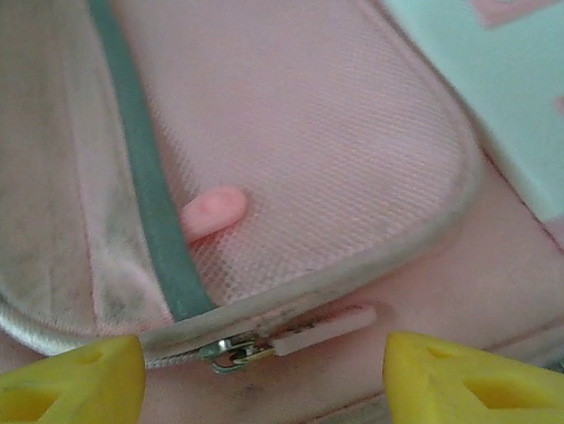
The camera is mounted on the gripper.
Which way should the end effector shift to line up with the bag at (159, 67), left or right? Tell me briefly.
Aligning the TCP with the bag at (159, 67) requires a shift to the left.
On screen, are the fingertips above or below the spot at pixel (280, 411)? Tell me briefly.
In the picture, the fingertips are above the spot at pixel (280, 411).
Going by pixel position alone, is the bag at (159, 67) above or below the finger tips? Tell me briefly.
The bag at (159, 67) appears above the finger tips in the picture.
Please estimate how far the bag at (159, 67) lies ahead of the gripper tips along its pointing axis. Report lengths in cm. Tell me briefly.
Looking down the gripper's axis, the fingertips are behind the bag at (159, 67) by 9.6cm.
